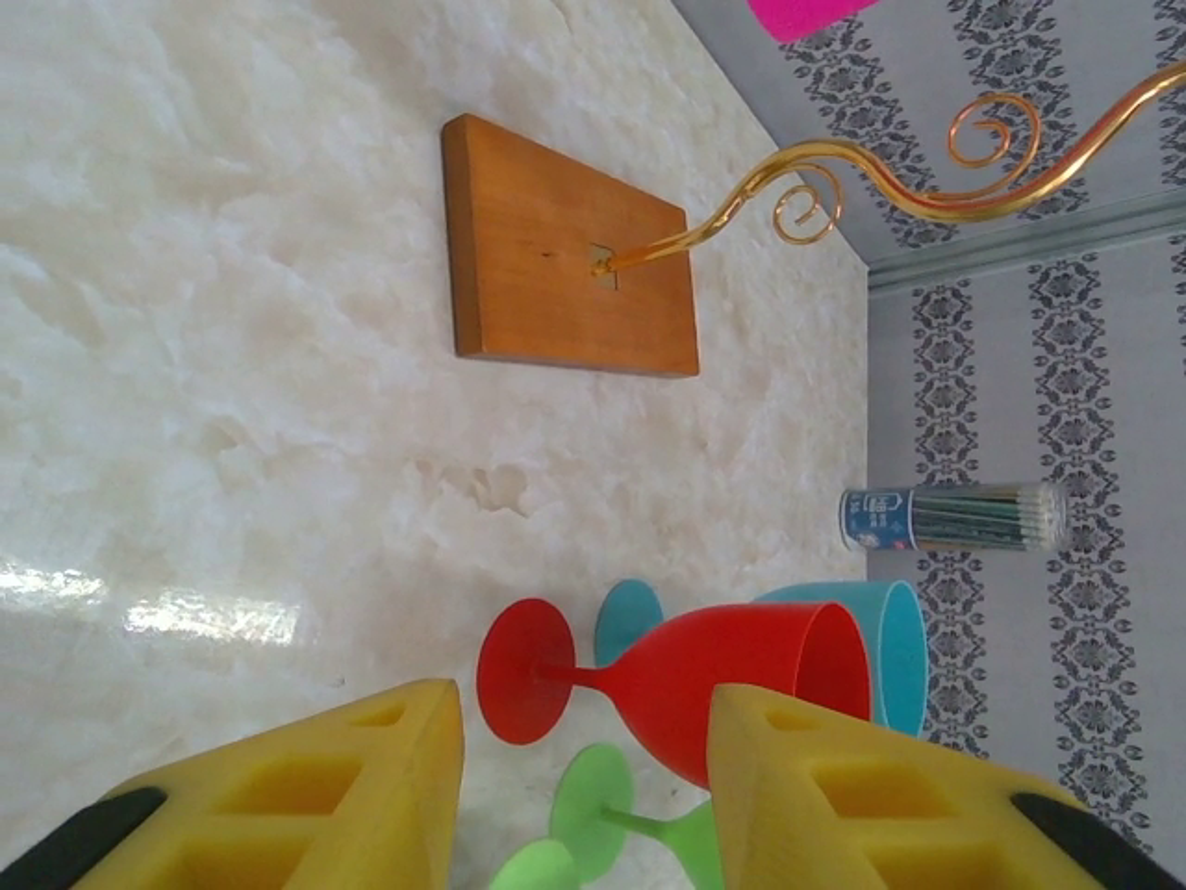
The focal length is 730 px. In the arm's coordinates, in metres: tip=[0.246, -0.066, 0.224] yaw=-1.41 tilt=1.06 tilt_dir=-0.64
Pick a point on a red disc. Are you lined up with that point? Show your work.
Red disc: pixel (529, 638)
Spot straight below the gripper: (37, 640)
Gap right in the picture ≈ 0.221 m
Gap up in the picture ≈ -0.006 m
Picture right, in the arm's axes = (cos(yaw), sin(yaw)) = (cos(-1.41), sin(-1.41)) = (0.160, -0.987)
Picture up, in the arm's axes = (-sin(yaw), cos(yaw)) = (0.987, 0.160)
Move = gap right × picture right + gap up × picture up = 0.221 × (0.160, -0.987) + (-0.006) × (0.987, 0.160) = (0.029, -0.219) m
Target = tip + move = (0.246, -0.066) + (0.029, -0.219) = (0.275, -0.285) m
Distance to move = √(0.029² + (-0.219)²) = 0.221 m
Lined up (within 0.02 m)? 0.221 ≥ 0.02, so no
